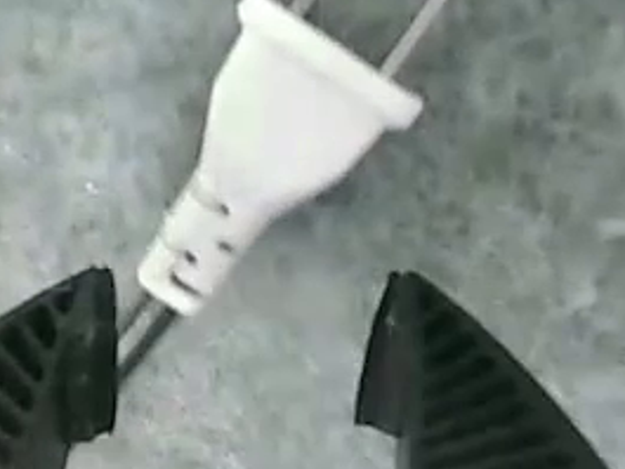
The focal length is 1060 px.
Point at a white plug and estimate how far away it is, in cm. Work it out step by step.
Position in the image: (303, 107)
Opposite edges: (213, 87), (371, 147)
Apparent span = sqrt((371 - 213)^2 + (147 - 87)^2) = 169 px
Real span: about 2.0 cm
Distance from the camera = focal length * real span / apparent span = 1060 * 2.0 / 169 = 12.5 cm
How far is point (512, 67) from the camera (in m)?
0.131
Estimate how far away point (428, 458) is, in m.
0.097
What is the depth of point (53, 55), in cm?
13.8
